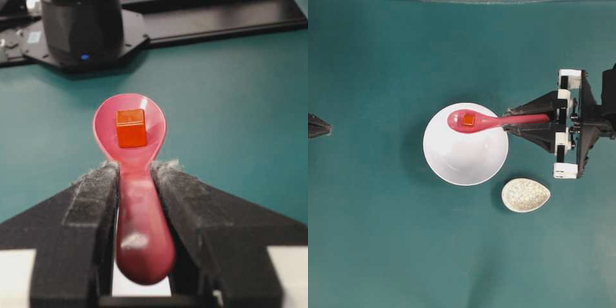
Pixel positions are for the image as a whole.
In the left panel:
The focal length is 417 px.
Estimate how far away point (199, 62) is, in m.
0.626
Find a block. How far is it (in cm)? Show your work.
Location: (131, 126)
Edges: (116, 130), (145, 127)
Span in the image = sqrt((145 - 116)^2 + (130 - 127)^2) = 29 px
True span ≈ 1.3 cm
Distance from the camera = focal length * true span / span in the image = 417 * 1.3 / 29 = 18.7 cm
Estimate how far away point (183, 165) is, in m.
0.463
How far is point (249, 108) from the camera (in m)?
0.533
